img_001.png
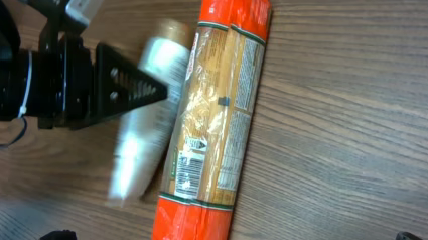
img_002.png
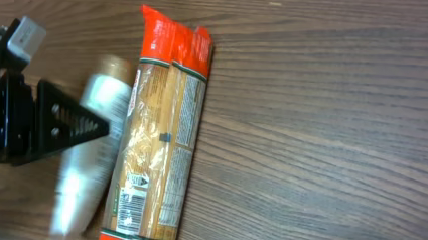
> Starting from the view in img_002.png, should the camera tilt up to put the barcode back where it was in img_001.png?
No
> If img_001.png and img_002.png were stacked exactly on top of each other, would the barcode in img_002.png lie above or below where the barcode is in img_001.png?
Below
